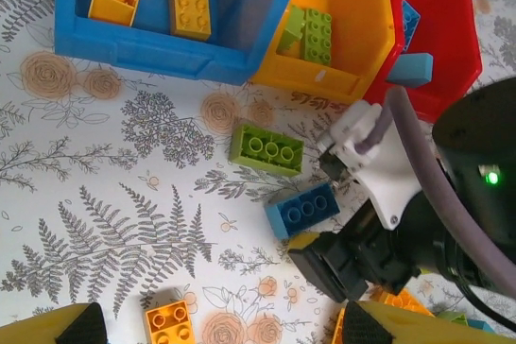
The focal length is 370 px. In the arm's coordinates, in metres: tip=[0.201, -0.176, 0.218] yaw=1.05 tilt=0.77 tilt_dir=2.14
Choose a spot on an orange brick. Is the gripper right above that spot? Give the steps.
Orange brick: pixel (173, 335)
Where the gripper would land: (110, 285)
Error right in the image ≈ 0.044 m
Error up in the image ≈ -0.036 m
Image right, in the arm's axes = (cos(yaw), sin(yaw)) = (cos(1.05), sin(1.05)) = (0.498, 0.867)
Image up, in the arm's axes = (-sin(yaw), cos(yaw)) = (-0.867, 0.498)
Move = error right × image right + error up × image up = 0.044 × (0.498, 0.867) + (-0.036) × (-0.867, 0.498) = (0.053, 0.020) m
New position = tip + move = (0.201, -0.176) + (0.053, 0.020) = (0.254, -0.156) m
Distance to move = √(0.053² + 0.020²) = 0.057 m
Lined up (within 0.02 m)? 0.057 ≥ 0.02, so no
